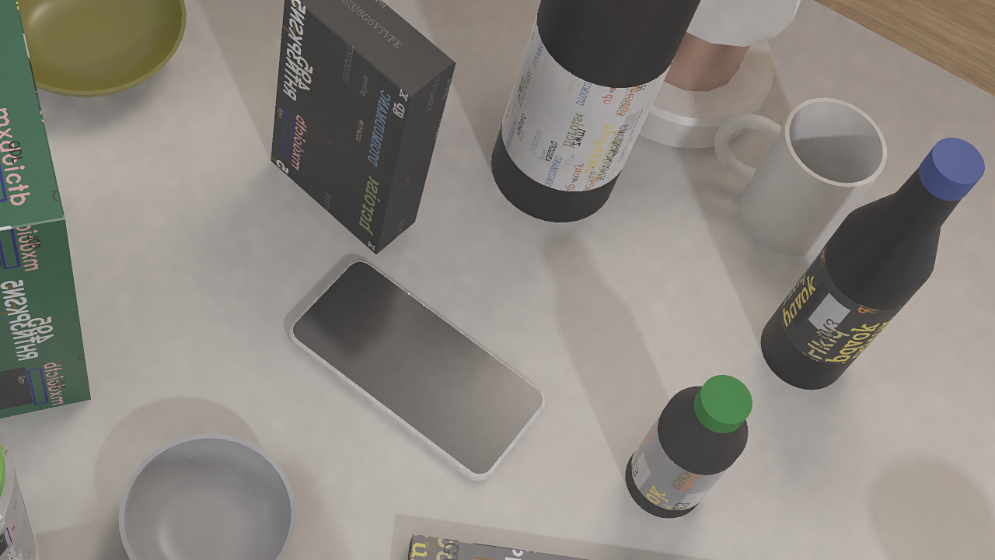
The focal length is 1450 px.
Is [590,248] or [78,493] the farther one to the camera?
[590,248]

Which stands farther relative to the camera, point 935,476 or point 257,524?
point 935,476

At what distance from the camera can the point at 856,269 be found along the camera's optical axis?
846 mm

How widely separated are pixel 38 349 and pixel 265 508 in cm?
15.9

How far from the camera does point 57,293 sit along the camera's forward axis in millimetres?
747

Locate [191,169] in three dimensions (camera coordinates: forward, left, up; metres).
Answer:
(0.959, 0.203, 0.073)

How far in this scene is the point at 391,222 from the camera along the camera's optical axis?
92.9 centimetres

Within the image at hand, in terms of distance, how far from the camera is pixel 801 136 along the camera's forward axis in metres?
1.00

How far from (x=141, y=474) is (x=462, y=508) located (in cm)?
19.1

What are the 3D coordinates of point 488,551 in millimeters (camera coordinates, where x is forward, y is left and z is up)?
(851, 5, -160)

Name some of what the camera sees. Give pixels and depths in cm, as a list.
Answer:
- phone (417,369): 90.9 cm
- mug (790,189): 95.9 cm

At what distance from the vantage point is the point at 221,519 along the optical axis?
84.4cm

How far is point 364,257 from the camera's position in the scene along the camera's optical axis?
0.95 m

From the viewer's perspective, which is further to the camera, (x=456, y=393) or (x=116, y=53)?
(x=116, y=53)

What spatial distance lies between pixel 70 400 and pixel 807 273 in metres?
0.46

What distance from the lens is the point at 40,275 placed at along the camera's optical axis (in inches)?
28.61

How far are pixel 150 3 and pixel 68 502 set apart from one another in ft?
1.18

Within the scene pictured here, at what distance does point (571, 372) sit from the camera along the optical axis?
938 mm
